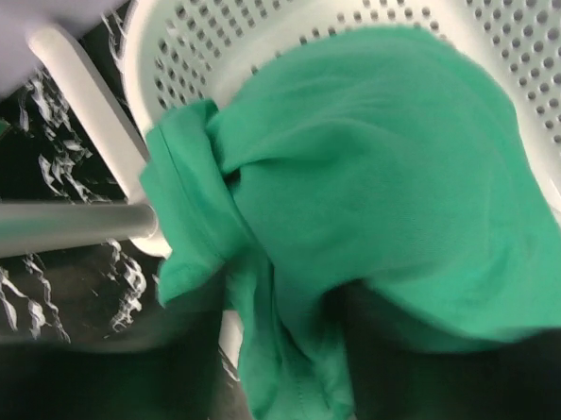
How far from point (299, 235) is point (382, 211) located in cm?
3.0

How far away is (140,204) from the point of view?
0.251 m

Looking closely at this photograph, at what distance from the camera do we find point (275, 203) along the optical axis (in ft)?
0.423

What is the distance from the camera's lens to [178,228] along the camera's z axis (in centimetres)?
13.8

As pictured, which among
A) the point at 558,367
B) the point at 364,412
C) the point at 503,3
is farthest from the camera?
the point at 503,3

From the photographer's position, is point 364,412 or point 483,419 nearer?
point 483,419

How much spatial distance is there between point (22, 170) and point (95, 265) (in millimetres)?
112

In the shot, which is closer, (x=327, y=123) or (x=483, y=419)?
(x=483, y=419)

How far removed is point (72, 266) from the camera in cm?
32.5

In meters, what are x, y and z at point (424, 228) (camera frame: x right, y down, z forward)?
(0.050, 0.007, 0.126)

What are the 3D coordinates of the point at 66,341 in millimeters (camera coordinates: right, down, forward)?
(-190, 117, 326)

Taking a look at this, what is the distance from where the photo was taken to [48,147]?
330 mm

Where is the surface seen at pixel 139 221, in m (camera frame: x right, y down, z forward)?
(-0.092, 0.007, 0.242)

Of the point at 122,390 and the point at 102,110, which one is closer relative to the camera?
the point at 122,390

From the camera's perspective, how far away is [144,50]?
219 mm

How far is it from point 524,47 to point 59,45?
342 millimetres

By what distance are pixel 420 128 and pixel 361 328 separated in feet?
0.280

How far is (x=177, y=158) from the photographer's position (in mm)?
138

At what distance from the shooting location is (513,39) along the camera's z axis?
0.235 meters

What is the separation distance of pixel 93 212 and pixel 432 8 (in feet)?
0.864

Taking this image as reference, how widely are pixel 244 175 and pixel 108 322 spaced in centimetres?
25.5

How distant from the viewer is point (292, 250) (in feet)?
0.417

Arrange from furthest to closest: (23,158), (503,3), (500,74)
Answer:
(23,158) → (500,74) → (503,3)
